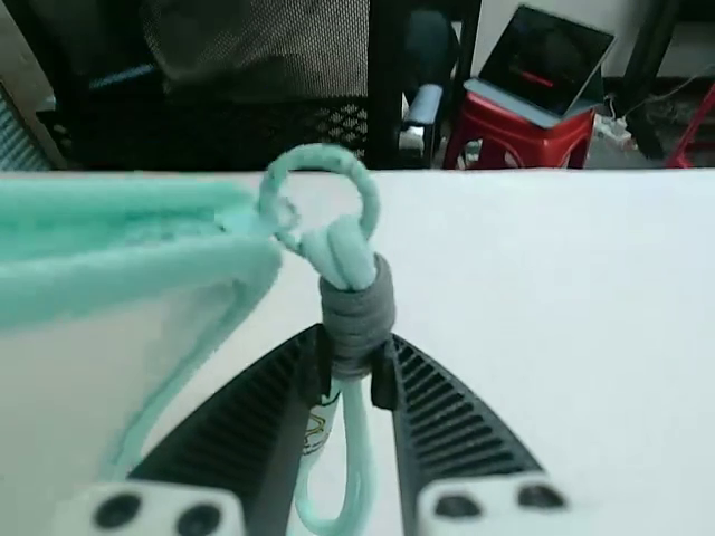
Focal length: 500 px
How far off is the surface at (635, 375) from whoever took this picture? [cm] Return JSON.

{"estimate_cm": 28.8}

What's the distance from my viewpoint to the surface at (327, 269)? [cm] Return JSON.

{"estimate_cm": 11.8}

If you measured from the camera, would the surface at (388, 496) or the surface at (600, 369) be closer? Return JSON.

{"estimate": "surface at (388, 496)"}

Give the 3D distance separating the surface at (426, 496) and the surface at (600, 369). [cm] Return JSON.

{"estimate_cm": 25.0}

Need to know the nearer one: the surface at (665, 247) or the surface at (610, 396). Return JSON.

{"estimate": "surface at (610, 396)"}

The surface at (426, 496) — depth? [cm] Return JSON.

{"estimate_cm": 7.4}

